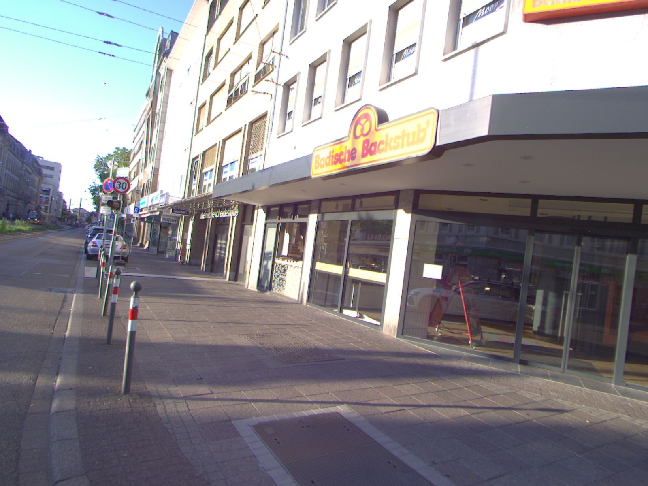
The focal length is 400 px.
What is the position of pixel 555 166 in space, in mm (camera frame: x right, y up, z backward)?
(2882, 914, -5048)

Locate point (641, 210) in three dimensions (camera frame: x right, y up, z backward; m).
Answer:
(4.61, 0.45, -5.87)

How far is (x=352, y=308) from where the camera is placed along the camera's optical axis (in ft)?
31.1

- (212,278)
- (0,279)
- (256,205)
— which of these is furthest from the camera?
(212,278)

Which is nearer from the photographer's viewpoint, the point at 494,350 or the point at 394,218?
the point at 494,350

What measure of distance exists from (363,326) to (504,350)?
255 centimetres

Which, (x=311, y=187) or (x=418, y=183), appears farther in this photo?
(x=311, y=187)

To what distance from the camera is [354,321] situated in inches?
323

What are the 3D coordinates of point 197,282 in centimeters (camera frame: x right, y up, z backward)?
(-433, -132, -1361)

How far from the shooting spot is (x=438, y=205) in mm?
7699

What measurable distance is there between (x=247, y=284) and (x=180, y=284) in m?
2.41

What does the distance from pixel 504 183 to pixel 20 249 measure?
68.2ft

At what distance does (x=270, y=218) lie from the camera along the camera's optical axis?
43.0 feet

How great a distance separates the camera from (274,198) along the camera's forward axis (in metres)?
11.7

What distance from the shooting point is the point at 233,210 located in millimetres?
16342

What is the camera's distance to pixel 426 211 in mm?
7221

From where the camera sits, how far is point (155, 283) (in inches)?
478

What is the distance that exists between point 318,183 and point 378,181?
157 cm

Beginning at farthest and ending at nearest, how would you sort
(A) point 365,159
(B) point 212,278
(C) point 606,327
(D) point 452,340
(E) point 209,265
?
1. (E) point 209,265
2. (B) point 212,278
3. (C) point 606,327
4. (D) point 452,340
5. (A) point 365,159

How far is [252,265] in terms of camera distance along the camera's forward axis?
13.9m

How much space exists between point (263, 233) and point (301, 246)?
5.74ft

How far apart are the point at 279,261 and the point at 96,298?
5222mm
